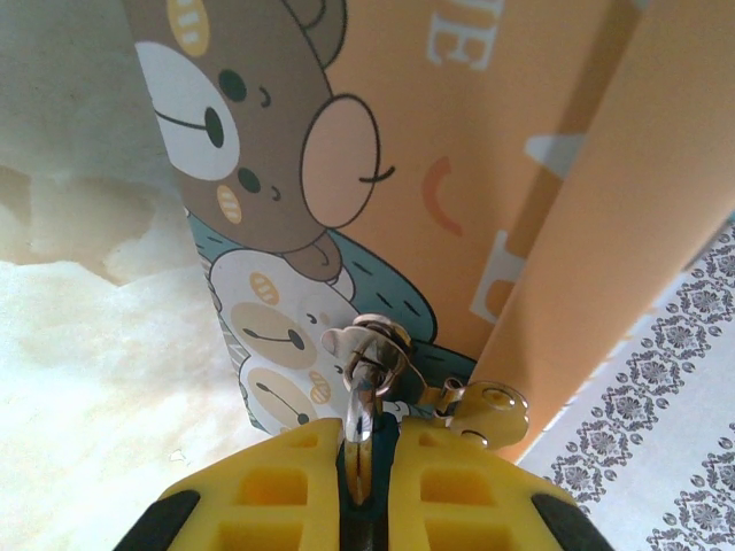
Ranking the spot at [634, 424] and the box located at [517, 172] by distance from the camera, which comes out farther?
The spot at [634, 424]
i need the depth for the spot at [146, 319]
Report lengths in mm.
139 mm
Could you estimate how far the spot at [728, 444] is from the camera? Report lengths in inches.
22.3 in
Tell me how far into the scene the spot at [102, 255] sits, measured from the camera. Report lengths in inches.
4.5 in
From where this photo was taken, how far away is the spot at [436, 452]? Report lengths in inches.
3.0 in
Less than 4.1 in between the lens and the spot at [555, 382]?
Yes
